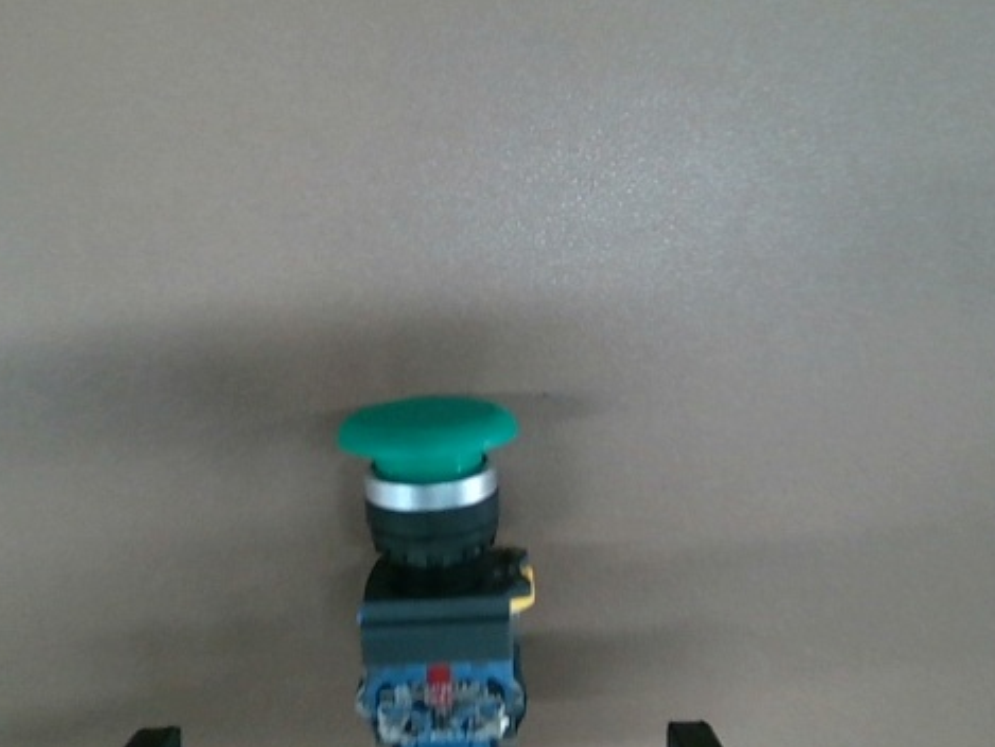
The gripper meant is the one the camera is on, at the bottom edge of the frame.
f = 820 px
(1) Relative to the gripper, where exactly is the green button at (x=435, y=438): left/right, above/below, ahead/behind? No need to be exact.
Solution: right 0 inches, then up 2 inches, then forward 1 inch
